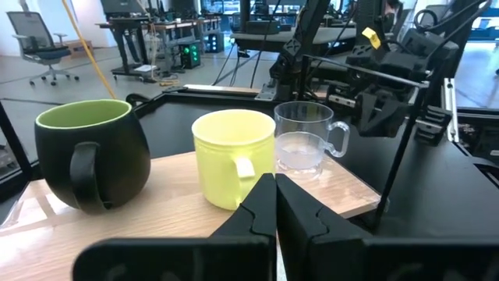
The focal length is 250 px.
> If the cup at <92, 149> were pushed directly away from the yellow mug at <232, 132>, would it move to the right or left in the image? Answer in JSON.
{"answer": "left"}
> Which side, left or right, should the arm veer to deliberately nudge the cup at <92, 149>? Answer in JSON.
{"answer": "left"}
